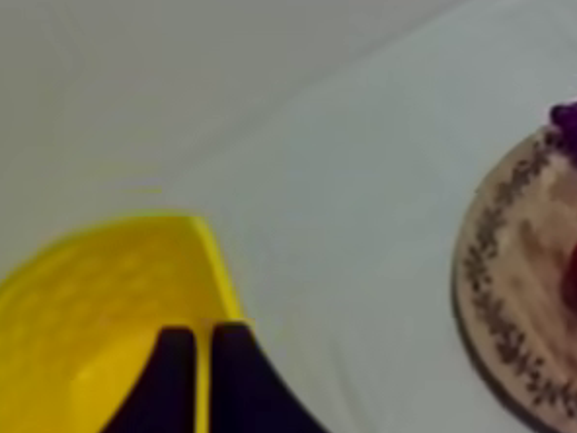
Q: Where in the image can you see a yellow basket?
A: (45, 355)
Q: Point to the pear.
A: can't see any pear
